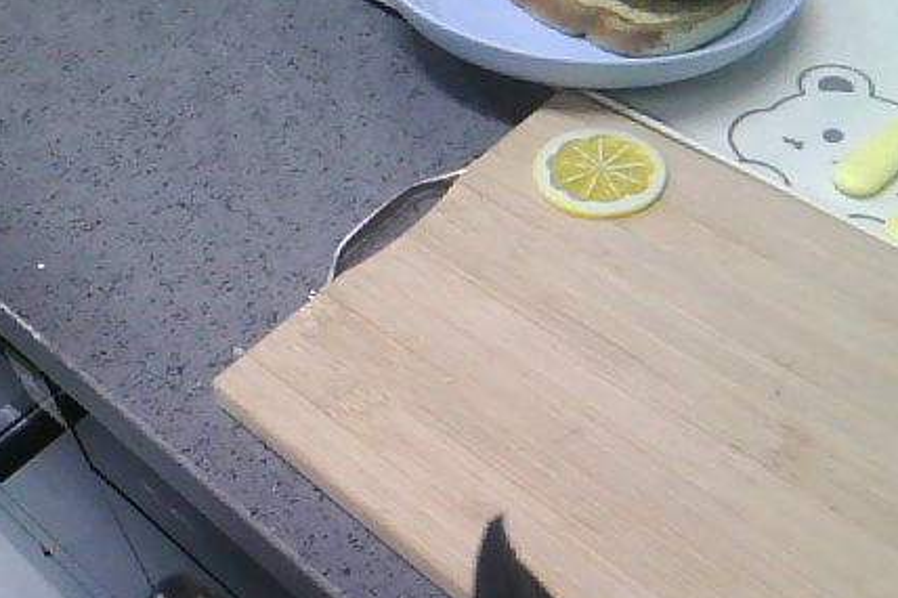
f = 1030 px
(1) Jaw opening for the lemon? (Unit: inches) Answer in JSON.
Solution: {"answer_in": 2.3}
